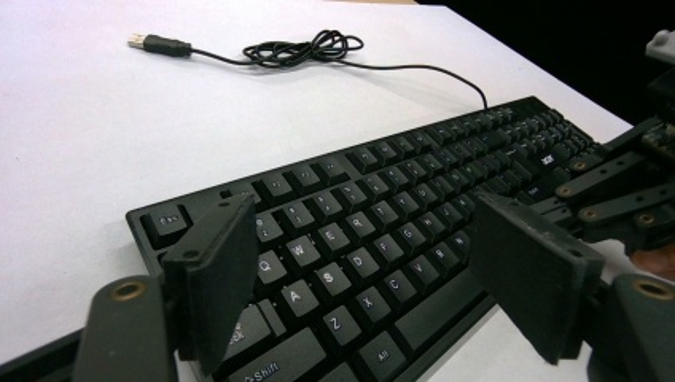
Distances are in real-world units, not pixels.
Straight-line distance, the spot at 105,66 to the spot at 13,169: 110 millimeters.
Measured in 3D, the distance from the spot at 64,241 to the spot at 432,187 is 201 millimeters.
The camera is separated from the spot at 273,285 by 151 millimeters.
